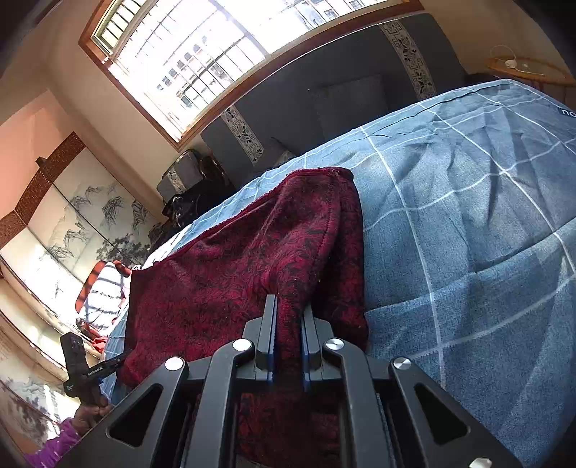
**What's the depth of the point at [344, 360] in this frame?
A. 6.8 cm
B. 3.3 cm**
A. 6.8 cm

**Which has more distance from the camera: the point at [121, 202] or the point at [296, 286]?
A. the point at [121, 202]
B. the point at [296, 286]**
A. the point at [121, 202]

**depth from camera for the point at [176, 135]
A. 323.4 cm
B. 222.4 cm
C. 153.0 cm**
C. 153.0 cm

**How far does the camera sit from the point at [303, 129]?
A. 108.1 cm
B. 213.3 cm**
A. 108.1 cm

